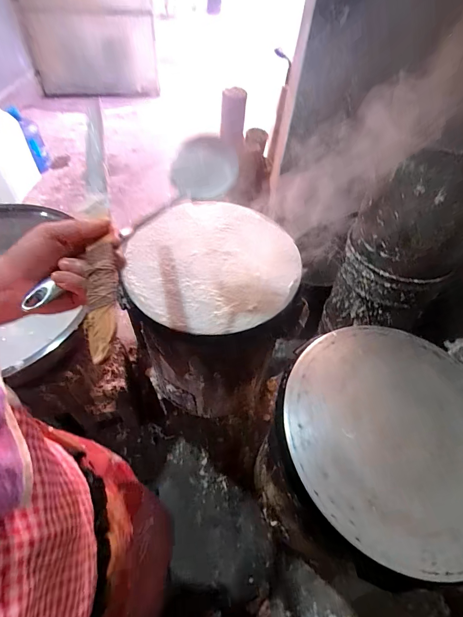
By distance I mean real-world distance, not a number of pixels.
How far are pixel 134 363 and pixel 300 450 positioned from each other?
1157 millimetres

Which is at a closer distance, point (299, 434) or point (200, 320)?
point (299, 434)

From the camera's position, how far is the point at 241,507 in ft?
4.013

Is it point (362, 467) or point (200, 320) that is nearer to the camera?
point (362, 467)

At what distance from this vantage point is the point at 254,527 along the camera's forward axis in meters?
1.180

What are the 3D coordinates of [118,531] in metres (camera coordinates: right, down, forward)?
(-0.140, 0.277, 0.411)

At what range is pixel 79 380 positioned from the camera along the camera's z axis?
0.965 meters

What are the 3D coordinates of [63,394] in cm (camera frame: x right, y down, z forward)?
(-47.6, 24.5, 94.1)

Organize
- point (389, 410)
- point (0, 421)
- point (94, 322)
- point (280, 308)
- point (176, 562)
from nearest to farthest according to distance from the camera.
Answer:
1. point (0, 421)
2. point (94, 322)
3. point (389, 410)
4. point (280, 308)
5. point (176, 562)

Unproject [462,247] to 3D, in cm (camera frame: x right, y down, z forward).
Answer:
(57.3, -15.2, 82.2)

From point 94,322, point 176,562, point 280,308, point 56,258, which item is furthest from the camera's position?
point 176,562

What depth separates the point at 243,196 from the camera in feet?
2.673

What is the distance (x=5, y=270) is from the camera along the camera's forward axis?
33.1 cm

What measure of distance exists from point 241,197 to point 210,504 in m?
1.098

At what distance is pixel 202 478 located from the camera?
4.224ft

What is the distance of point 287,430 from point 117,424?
106.2 cm

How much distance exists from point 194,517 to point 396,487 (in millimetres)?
964

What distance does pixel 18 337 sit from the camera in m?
0.715

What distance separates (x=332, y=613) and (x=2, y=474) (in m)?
0.932

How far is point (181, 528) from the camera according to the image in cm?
119.5

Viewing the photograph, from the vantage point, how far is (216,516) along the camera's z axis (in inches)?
47.91

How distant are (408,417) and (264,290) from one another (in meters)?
0.346

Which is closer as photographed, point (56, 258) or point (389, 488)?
point (56, 258)
